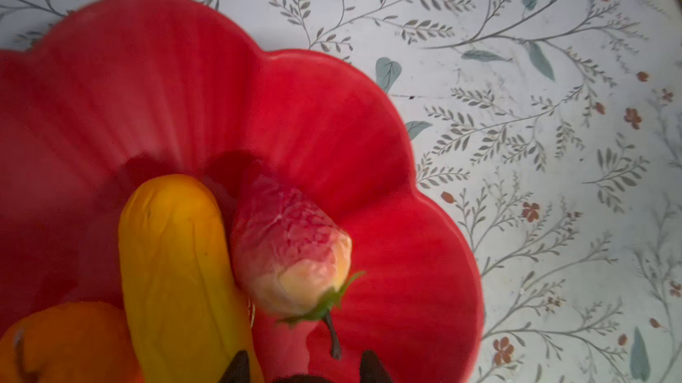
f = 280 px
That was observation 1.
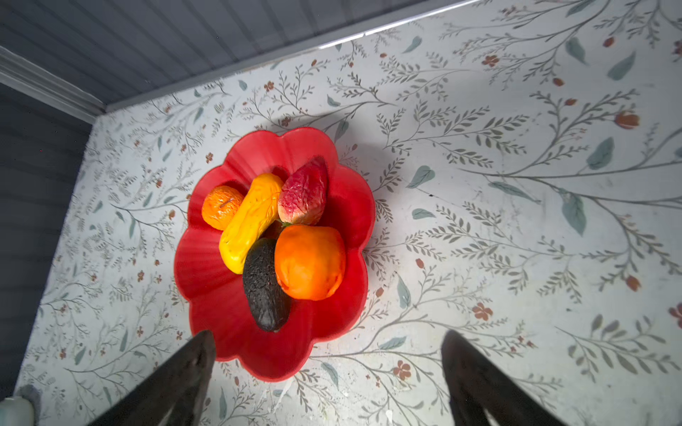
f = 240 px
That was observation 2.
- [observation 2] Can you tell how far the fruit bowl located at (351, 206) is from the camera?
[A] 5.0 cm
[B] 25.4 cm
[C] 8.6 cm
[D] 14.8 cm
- [B] 25.4 cm
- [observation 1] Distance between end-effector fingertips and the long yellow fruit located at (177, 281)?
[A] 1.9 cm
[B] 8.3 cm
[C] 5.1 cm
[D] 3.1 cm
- [C] 5.1 cm
